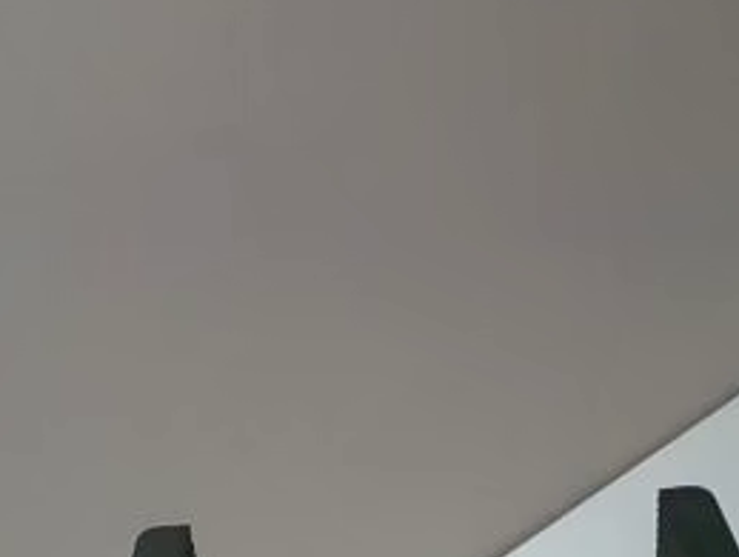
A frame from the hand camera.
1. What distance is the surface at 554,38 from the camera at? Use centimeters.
40.0 centimeters
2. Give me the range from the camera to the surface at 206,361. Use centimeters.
35.8 centimeters
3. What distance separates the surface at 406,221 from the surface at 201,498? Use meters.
0.112 meters
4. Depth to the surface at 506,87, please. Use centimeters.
39.3 centimeters
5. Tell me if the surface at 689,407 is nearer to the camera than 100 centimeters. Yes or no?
yes
